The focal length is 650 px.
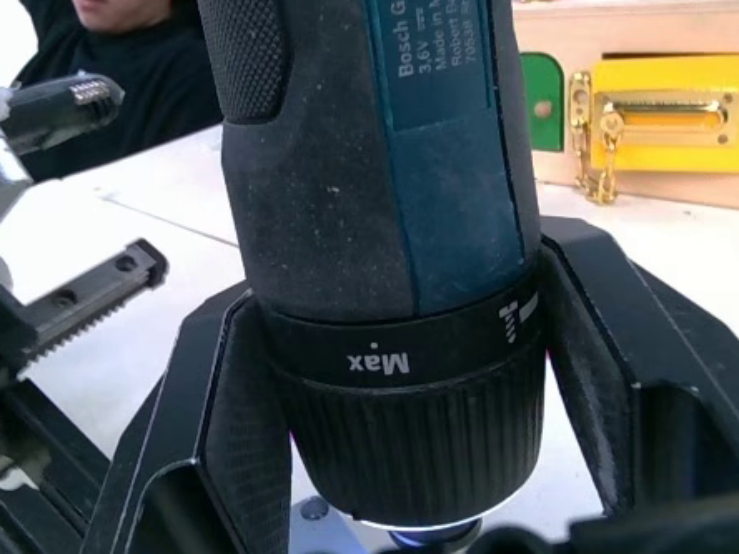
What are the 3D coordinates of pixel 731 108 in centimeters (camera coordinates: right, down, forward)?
(20.7, -9.6, 37.7)

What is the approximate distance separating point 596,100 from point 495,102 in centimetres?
37.2

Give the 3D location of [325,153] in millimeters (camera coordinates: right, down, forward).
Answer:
(-5, -13, 67)

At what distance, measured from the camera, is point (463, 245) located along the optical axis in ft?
0.236

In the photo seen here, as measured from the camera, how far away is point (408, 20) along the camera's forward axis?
6.3 centimetres

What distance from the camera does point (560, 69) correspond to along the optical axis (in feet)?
1.398

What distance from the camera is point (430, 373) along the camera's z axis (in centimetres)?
7.5

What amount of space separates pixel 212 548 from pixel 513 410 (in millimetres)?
39

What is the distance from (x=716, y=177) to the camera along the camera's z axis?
15.70 inches

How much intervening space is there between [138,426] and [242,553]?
0.017 metres

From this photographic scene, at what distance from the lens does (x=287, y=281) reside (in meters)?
0.075

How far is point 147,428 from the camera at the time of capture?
6.7cm

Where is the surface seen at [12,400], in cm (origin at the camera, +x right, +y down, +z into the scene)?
(-7.1, 2.5, 12.7)

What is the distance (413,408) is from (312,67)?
40 millimetres

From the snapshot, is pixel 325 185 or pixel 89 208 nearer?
pixel 325 185

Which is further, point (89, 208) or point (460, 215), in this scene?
point (89, 208)

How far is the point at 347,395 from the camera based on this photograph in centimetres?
7.9

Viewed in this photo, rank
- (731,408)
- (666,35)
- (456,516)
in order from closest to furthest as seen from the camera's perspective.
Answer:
(731,408)
(456,516)
(666,35)

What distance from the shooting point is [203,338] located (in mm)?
79

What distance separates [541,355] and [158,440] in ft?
0.158

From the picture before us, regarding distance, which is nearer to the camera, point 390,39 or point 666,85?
point 390,39

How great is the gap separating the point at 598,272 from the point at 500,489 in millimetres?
33

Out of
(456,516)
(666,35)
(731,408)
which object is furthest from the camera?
(666,35)
